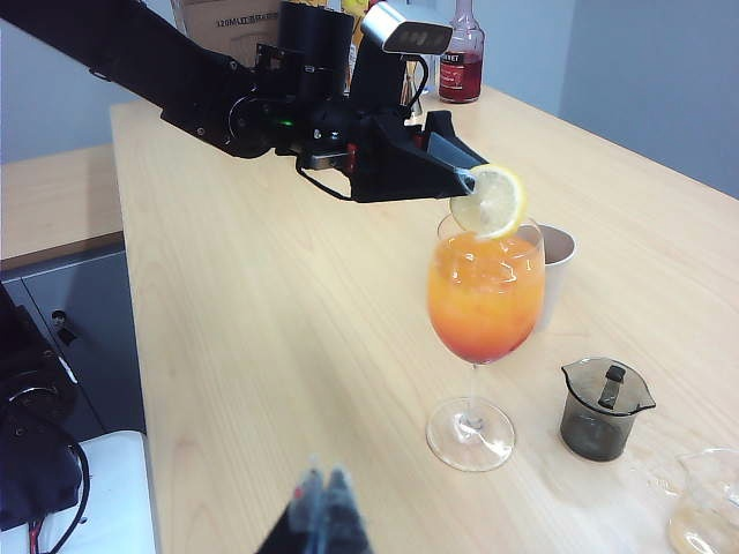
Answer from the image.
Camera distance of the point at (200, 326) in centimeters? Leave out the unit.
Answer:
57.7
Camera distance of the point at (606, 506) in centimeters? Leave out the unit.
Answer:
38.9
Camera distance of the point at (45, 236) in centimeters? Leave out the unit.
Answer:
100.4
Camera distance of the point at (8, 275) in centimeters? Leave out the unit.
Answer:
96.6
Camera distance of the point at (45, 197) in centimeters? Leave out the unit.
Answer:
113.2
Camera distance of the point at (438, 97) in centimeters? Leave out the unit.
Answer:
116.7
